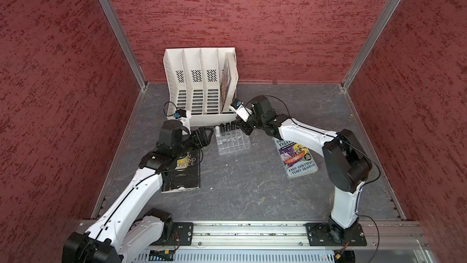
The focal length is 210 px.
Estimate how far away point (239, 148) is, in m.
0.97
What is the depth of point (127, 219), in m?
0.45
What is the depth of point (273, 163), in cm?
93.1
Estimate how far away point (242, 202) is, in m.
0.83
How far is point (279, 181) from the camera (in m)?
0.88
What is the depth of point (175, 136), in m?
0.60
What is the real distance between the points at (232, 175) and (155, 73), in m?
0.73
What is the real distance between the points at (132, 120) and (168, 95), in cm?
27.2
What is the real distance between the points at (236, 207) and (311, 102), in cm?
67.0
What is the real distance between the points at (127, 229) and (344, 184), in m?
0.50
